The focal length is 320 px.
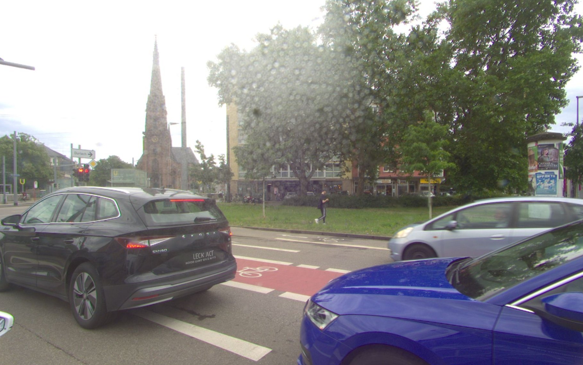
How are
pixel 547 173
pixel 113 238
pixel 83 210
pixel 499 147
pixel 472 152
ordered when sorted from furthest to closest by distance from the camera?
1. pixel 499 147
2. pixel 472 152
3. pixel 547 173
4. pixel 83 210
5. pixel 113 238

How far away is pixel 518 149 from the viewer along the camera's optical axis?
78.5ft

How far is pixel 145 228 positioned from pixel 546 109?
2792cm

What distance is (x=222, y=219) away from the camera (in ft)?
14.3

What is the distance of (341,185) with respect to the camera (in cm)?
5640

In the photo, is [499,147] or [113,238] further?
[499,147]

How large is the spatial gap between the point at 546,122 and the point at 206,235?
91.0 feet

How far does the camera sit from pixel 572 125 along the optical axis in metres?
19.8

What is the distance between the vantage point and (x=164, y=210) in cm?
393

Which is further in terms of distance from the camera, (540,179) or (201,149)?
(201,149)

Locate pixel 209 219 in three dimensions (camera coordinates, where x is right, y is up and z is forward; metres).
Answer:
(-1.07, -0.47, 4.12)

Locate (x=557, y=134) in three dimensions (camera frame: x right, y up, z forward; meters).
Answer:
(12.38, 2.14, 14.75)

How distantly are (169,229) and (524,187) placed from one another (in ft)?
83.9

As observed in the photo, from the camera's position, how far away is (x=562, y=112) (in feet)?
76.3

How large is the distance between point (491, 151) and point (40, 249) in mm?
32135

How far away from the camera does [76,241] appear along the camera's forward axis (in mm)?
3743

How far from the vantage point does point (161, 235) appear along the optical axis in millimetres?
3497

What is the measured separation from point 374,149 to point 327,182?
19575mm

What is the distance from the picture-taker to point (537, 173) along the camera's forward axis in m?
15.1

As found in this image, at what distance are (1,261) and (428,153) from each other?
13706 millimetres

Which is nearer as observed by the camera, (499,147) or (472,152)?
(472,152)

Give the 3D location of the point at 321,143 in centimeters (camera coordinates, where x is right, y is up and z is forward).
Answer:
(258, 325, 2763)

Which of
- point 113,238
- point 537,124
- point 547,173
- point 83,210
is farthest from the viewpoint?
point 537,124
